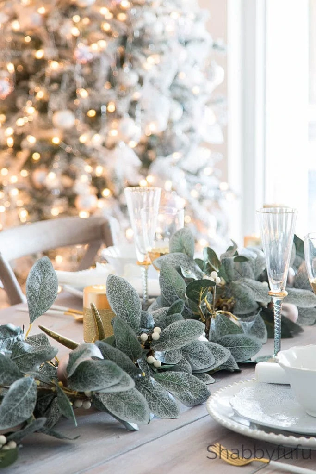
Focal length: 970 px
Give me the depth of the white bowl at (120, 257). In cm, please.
Estimated at 212.8cm.
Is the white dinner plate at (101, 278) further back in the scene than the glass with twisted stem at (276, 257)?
Yep
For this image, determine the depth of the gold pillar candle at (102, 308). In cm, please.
171.8cm from the camera.
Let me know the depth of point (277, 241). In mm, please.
About 1621mm.
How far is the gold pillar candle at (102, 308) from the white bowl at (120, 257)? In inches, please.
That's roughly 16.5in.
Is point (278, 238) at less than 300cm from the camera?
Yep
